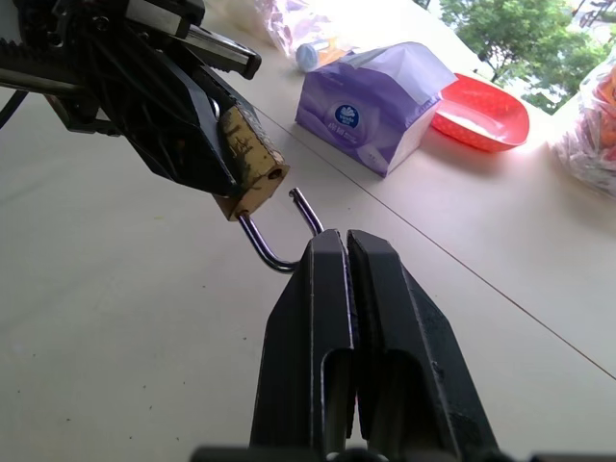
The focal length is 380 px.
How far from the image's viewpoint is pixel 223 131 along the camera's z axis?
123 mm

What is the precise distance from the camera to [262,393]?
0.198 feet

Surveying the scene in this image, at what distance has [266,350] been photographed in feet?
0.213

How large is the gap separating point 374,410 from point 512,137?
0.527m

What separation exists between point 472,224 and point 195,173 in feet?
1.075

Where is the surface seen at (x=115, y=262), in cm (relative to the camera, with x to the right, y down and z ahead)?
(-13.4, 2.2, 27.1)

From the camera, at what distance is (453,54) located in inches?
23.73

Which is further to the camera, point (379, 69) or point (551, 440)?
point (379, 69)

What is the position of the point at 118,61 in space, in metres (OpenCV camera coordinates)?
(-0.057, -0.053, 0.117)

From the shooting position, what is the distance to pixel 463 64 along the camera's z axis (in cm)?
60.1

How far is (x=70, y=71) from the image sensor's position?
12.6cm

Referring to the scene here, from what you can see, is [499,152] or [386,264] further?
[499,152]

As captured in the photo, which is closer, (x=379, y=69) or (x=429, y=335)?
(x=429, y=335)

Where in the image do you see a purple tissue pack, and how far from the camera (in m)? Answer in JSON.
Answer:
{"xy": [371, 101], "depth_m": 0.364}

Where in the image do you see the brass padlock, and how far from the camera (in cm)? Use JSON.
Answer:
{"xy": [252, 166], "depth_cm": 11.6}

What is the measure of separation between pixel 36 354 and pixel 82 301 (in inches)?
1.54

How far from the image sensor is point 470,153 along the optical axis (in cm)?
46.4

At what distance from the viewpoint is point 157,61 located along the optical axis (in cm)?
11.5

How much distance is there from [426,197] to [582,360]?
0.624 ft
